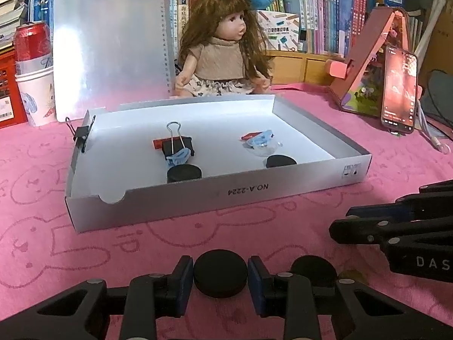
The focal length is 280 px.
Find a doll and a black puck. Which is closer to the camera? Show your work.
Doll: pixel (222, 47), depth ≈ 47.5 cm
Black puck: pixel (220, 271), depth ≈ 16.4 cm
Comparison: 16.4 < 47.5
Answer: black puck
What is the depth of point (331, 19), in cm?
62.0
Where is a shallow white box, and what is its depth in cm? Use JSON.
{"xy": [117, 182], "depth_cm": 26.3}
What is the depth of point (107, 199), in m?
0.20
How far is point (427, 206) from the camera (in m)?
0.17
